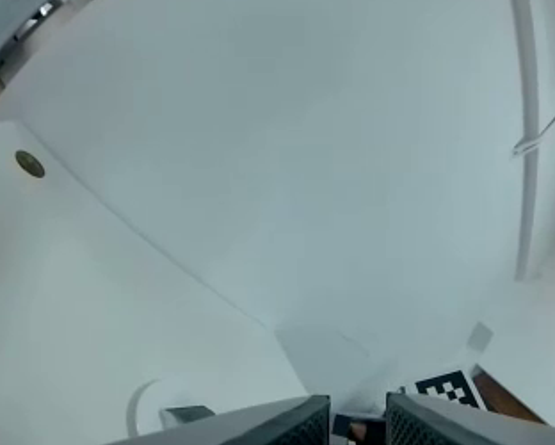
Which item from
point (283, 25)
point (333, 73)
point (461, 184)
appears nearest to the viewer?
point (283, 25)

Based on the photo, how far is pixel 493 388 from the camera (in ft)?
4.36

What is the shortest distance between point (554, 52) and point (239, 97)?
1.37 metres

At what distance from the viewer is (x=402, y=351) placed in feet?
3.99

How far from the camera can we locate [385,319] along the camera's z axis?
1041mm

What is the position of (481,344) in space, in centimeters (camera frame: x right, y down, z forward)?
(147.6, 90.5, 147.2)

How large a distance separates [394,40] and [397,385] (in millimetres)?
1766

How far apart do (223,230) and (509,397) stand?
221.4cm

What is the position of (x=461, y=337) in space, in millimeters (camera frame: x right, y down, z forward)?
(1283, 820, 1491)

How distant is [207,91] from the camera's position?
0.55 meters

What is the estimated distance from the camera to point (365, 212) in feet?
2.59

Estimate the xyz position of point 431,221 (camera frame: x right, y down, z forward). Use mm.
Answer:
(577, -16, 908)

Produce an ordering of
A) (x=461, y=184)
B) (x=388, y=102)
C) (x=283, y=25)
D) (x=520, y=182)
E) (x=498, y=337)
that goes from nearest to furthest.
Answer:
1. (x=283, y=25)
2. (x=388, y=102)
3. (x=461, y=184)
4. (x=520, y=182)
5. (x=498, y=337)

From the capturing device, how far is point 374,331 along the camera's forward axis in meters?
1.04

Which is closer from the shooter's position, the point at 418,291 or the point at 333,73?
the point at 333,73

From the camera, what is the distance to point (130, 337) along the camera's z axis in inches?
13.36

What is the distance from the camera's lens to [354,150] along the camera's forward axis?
0.70m

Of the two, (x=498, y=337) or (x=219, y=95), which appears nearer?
(x=219, y=95)

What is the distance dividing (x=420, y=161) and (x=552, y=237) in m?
1.75

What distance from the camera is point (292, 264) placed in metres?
0.77

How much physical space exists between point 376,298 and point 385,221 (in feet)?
1.09

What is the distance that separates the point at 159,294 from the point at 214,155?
0.983ft
